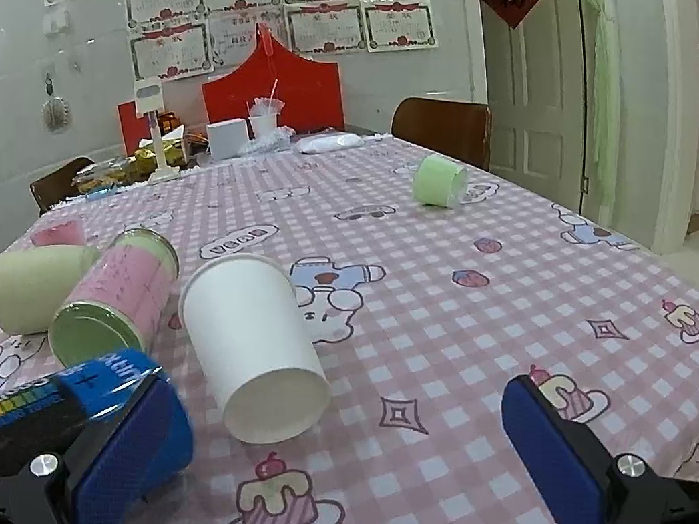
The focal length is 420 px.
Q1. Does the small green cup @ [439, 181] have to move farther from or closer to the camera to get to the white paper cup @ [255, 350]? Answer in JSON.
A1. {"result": "closer"}

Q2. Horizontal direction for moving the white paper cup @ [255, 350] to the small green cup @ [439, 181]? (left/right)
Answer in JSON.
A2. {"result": "right"}

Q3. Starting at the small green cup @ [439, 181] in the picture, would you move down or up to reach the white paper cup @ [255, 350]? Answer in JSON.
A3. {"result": "down"}

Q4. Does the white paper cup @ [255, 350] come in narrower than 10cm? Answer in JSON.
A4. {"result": true}

